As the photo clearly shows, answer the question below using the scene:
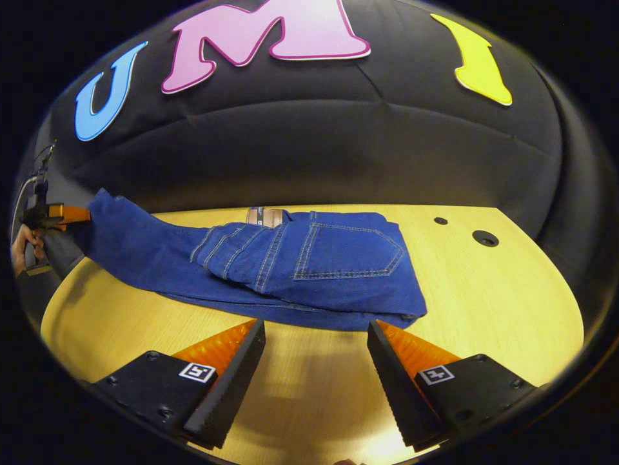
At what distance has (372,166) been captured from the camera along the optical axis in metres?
0.351

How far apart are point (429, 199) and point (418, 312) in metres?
0.311

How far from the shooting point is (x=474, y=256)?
0.245 metres

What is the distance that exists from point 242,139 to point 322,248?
0.855 feet

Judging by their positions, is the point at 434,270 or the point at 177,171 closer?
the point at 434,270

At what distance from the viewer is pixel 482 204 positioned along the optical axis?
1.203ft

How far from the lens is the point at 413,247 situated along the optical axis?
0.286 metres

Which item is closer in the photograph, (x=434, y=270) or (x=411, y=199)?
(x=434, y=270)

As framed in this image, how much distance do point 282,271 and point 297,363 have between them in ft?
0.377

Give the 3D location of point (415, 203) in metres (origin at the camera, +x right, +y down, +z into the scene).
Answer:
(0.228, -0.071, 0.400)

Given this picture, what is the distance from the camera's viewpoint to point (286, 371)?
0.485ft

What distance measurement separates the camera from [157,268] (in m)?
0.287

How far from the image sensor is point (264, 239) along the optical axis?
0.882 ft

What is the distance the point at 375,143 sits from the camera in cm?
31.4

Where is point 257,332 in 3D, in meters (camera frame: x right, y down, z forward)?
(-0.036, 0.078, 0.124)

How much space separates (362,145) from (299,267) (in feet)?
0.839

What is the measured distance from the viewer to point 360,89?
0.244 meters

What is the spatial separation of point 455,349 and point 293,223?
284mm

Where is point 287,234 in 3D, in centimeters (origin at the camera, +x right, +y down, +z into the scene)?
(-2.9, 0.3, 28.0)

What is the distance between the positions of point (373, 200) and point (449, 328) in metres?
0.315

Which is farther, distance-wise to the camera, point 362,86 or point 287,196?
point 287,196
